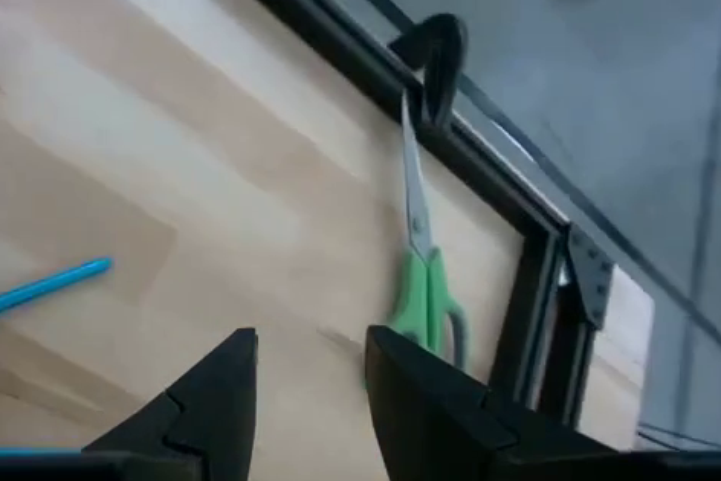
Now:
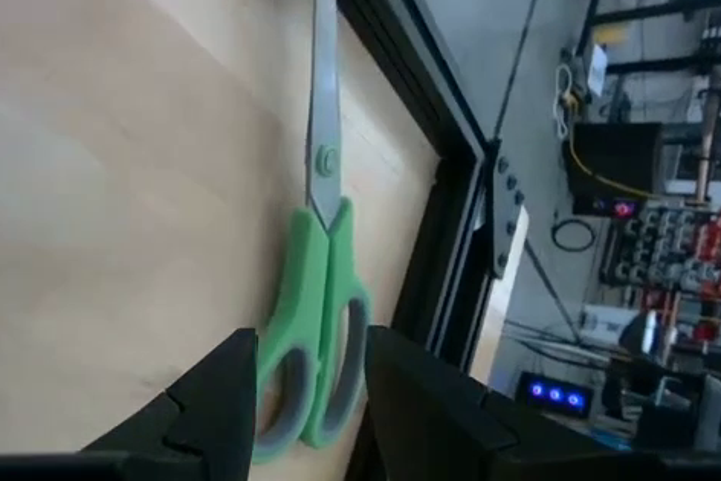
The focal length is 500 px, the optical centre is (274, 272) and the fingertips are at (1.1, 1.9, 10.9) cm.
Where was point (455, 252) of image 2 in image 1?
[541, 298]
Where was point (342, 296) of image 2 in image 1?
[441, 305]
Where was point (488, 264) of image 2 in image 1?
[580, 314]
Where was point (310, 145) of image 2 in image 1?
[409, 216]
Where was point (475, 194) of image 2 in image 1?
[554, 259]
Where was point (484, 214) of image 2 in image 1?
[569, 275]
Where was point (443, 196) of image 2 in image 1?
[529, 262]
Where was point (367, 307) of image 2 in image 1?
[464, 321]
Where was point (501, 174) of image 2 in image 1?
[579, 246]
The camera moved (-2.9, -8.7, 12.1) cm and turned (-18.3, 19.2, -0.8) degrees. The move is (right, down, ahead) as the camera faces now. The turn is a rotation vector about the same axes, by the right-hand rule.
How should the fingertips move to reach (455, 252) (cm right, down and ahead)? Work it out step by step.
Same point in image 1: (541, 298)
Lens distortion: small
With the camera's turn undone = (541, 298) rotated by (18.3, -19.2, 0.8) degrees = (357, 142)
Disparity in y = 142 - 252 = -110 px
Pixels from centre = 142 - 272 = -130 px
Depth = (focal length * move down - pixels from centre * move ahead) / disparity = (500 * (-8.7) - (-130) * 12.1) / (-110) = (-4350 - (-1573)) / (-110) = -2777 / (-110) = 25.2 cm
Right of the camera = (x - centre x) * depth / focal length = (455 - 274) * 25.2 / 500 = 9.1 cm
Down from the camera = (y - centre y) * depth / focal length = (252 - 272) * 25.2 / 500 = -1.0 cm
Offset = (right, down, depth) - fingertips = (9.1, -1.0, 25.2) - (1.1, 1.9, 10.9) = (8.0, -2.9, 14.3) cm
If I closed now, would that point be between the fingertips? no
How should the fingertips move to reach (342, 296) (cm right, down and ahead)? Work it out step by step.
Same point in image 1: (441, 305)
Lens distortion: small
With the camera's turn undone = (441, 305) rotated by (18.3, -19.2, 0.8) degrees = (269, 145)
Disparity in y = 145 - 296 = -151 px
Pixels from centre = 145 - 272 = -127 px
Depth = (focal length * move down - pixels from centre * move ahead) / disparity = (500 * (-8.7) - (-127) * 12.1) / (-151) = (-4350 - (-1536.7)) / (-151) = -2813.3 / (-151) = 18.6 cm
Right of the camera = (x - centre x) * depth / focal length = (342 - 274) * 18.6 / 500 = 2.5 cm
Down from the camera = (y - centre y) * depth / focal length = (296 - 272) * 18.6 / 500 = 0.9 cm
Offset = (right, down, depth) - fingertips = (2.5, 0.9, 18.6) - (1.1, 1.9, 10.9) = (1.4, -1.0, 7.7) cm
If I closed now, would that point be between the fingertips? no
